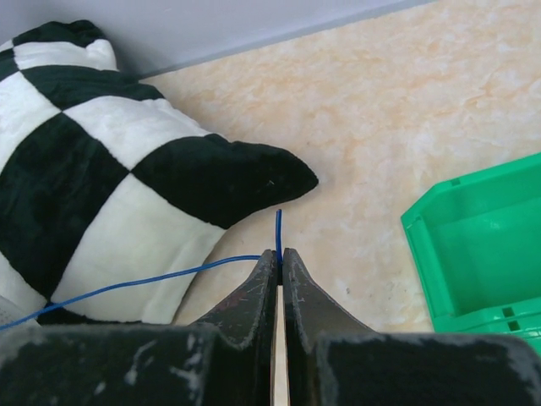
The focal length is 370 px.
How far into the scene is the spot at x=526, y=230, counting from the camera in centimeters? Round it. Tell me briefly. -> Roughly 34 centimeters from the viewpoint.
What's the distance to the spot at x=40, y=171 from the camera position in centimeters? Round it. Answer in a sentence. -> The camera is 41 centimeters from the spot at x=40, y=171.
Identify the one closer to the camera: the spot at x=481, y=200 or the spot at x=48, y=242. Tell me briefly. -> The spot at x=481, y=200, by the look of it.
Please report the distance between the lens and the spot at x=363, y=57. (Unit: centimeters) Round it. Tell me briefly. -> Around 51 centimeters.
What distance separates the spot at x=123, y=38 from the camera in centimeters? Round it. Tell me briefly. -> 71 centimeters, roughly.
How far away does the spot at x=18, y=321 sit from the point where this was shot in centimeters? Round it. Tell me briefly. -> 30 centimeters.
